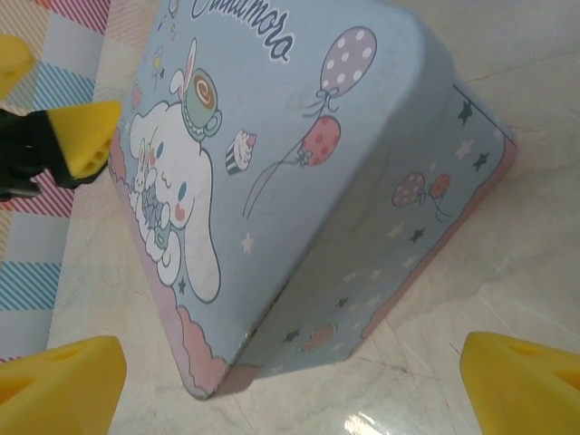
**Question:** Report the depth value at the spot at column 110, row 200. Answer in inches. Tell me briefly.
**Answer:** Roughly 17.9 in from the viewpoint.

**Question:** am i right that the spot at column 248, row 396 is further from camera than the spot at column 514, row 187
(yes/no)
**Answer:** Yes

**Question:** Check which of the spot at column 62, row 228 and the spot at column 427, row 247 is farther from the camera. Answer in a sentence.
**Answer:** The spot at column 62, row 228 sits farther back.

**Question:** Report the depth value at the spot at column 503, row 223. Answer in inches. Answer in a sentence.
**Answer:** It's roughly 4.9 in from the lens.

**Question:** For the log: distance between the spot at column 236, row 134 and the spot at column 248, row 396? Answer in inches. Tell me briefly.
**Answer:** 6.4 in

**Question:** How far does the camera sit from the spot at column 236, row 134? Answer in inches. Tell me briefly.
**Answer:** Roughly 4.6 in from the viewpoint.

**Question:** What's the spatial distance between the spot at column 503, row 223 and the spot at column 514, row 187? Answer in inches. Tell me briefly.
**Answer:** Looks like 0.5 in.

